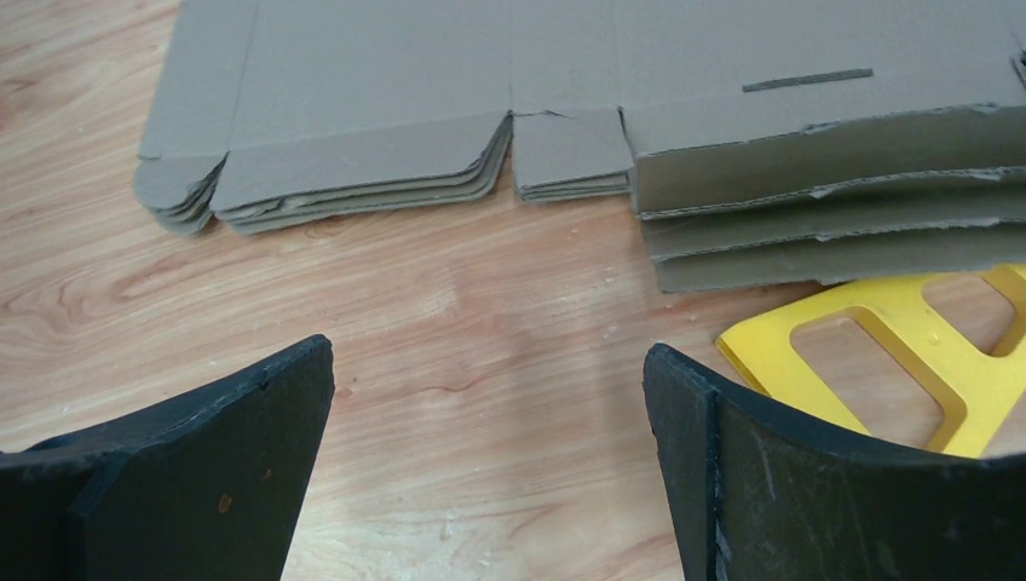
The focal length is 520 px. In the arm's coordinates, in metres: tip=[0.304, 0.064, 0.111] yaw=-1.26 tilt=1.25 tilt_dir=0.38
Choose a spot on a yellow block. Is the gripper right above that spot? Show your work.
Yellow block: at (974, 381)
Spot straight below the gripper: (541, 401)
Error right in the picture ≈ 0.167 m
Error up in the picture ≈ -0.001 m
Picture right, in the arm's axes = (cos(yaw), sin(yaw)) = (cos(-1.26), sin(-1.26)) = (0.306, -0.952)
Picture up, in the arm's axes = (-sin(yaw), cos(yaw)) = (0.952, 0.306)
Move = error right × picture right + error up × picture up = 0.167 × (0.306, -0.952) + (-0.001) × (0.952, 0.306) = (0.050, -0.159) m
New position = tip + move = (0.304, 0.064) + (0.050, -0.159) = (0.354, -0.095) m
Distance to move = √(0.050² + (-0.159)²) = 0.167 m
Lined up (within 0.02 m)? 0.167 ≥ 0.02, so no
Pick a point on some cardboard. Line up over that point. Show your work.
Cardboard: at (956, 248)
Spot straight below the gripper: (541, 401)
Error right in the picture ≈ 0.166 m
Error up in the picture ≈ 0.048 m
Picture right, in the arm's axes = (cos(yaw), sin(yaw)) = (cos(-1.26), sin(-1.26)) = (0.306, -0.952)
Picture up, in the arm's axes = (-sin(yaw), cos(yaw)) = (0.952, 0.306)
Move = error right × picture right + error up × picture up = 0.166 × (0.306, -0.952) + 0.048 × (0.952, 0.306) = (0.096, -0.143) m
New position = tip + move = (0.304, 0.064) + (0.096, -0.143) = (0.400, -0.079) m
Distance to move = √(0.096² + (-0.143)²) = 0.172 m
Lined up to begin with (within 0.02 m)? 0.172 ≥ 0.02, so no
